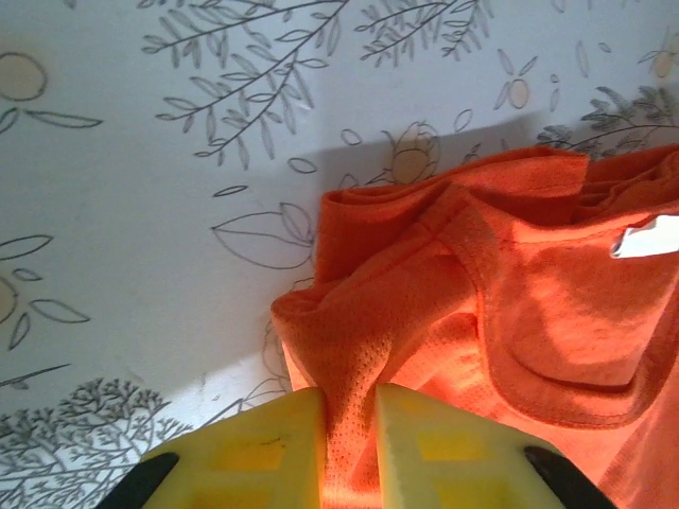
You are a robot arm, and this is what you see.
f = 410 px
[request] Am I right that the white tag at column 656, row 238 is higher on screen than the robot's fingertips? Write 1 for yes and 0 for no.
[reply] 1
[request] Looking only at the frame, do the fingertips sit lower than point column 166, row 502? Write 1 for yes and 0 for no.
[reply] 0
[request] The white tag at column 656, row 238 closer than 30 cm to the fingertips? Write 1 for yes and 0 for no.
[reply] 1
